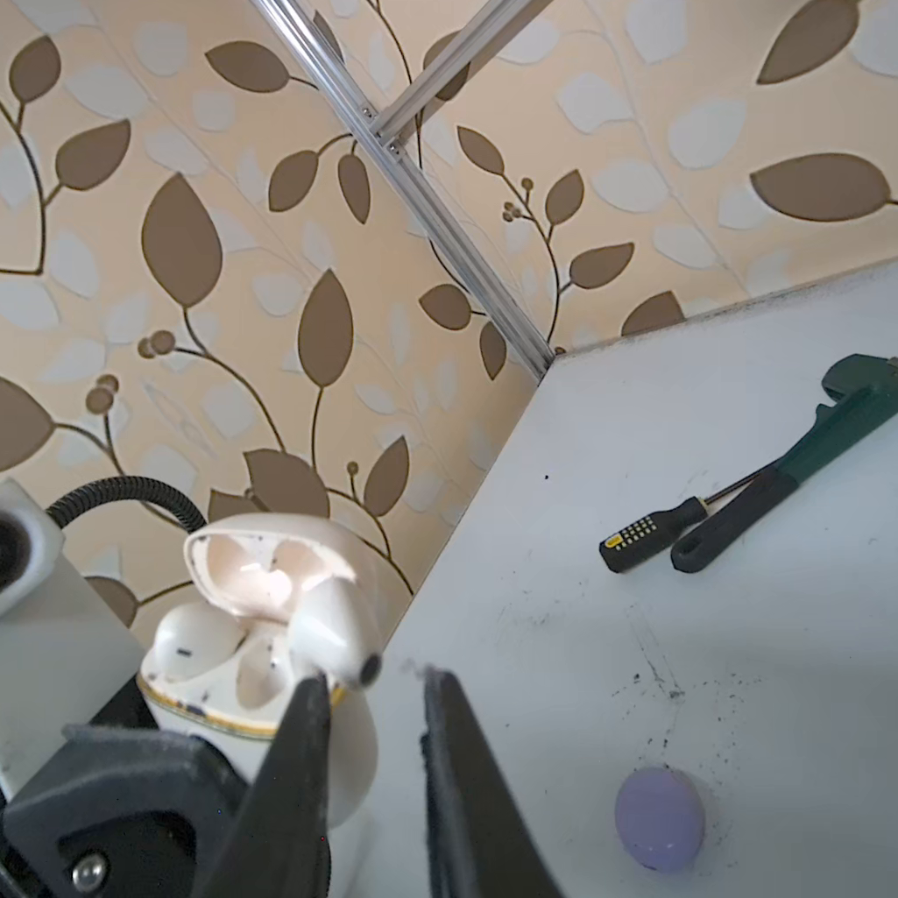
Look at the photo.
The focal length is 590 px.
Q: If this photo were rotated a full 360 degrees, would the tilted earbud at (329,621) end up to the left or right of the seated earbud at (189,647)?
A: right
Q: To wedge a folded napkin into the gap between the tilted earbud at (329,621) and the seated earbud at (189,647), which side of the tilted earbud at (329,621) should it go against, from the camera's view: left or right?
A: left
